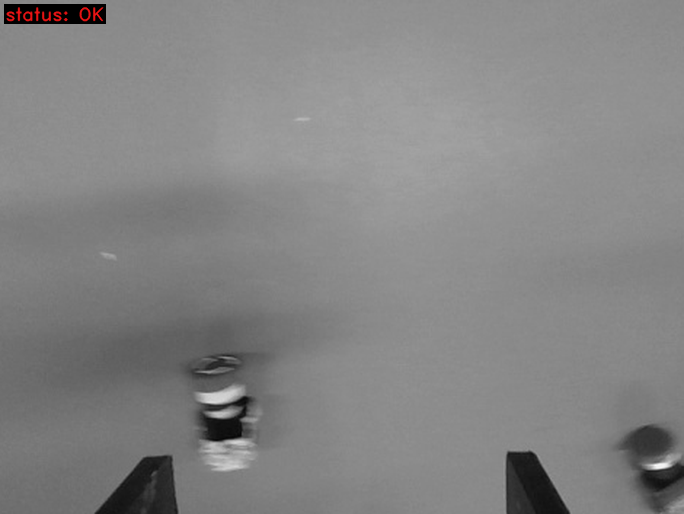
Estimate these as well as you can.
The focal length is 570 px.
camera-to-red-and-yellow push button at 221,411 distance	15.9 in
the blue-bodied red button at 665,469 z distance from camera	17.4 in
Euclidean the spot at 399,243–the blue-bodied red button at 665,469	11.4 in
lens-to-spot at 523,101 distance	16.4 in
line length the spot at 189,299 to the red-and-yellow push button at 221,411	3.3 in
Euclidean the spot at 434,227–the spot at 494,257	2.1 in
